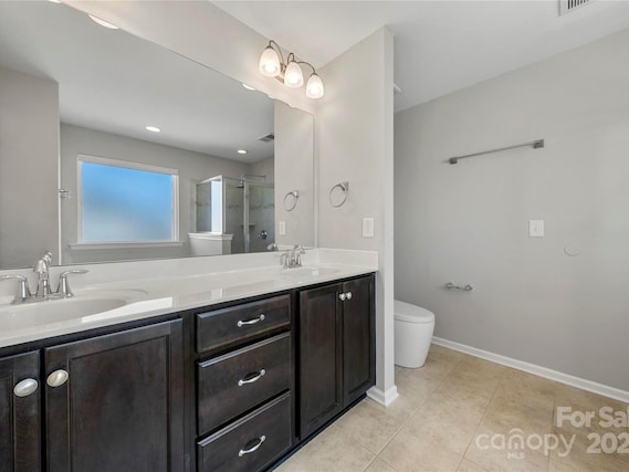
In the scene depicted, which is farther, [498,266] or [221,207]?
[498,266]

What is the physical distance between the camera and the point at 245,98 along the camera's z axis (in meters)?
1.68

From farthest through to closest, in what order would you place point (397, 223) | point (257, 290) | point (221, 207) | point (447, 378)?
point (397, 223) → point (447, 378) → point (221, 207) → point (257, 290)

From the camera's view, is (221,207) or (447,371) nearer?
(221,207)

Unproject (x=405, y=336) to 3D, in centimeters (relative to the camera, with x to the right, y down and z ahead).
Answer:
(70, 77, 200)

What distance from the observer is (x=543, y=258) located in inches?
75.8

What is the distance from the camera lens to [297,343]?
1.22 meters

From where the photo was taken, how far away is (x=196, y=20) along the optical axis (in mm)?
1445

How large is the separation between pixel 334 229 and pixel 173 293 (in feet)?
3.77

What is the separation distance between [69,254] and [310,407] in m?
1.27

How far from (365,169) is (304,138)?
57 centimetres

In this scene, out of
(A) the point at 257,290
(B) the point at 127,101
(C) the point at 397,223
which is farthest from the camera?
(C) the point at 397,223

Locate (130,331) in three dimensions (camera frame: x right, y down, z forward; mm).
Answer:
(-538, 279, 777)

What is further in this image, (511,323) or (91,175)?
(511,323)

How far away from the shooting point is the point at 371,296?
5.40 feet

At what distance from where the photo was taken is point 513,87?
2.05m

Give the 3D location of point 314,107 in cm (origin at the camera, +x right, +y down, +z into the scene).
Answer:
(0, -99, 203)

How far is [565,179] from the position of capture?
1.83 metres

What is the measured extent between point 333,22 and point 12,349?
6.68 ft

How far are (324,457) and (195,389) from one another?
78 centimetres

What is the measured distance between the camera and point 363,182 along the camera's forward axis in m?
1.75

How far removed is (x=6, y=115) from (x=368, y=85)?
1755 millimetres

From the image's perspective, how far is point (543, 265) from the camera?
6.31 ft
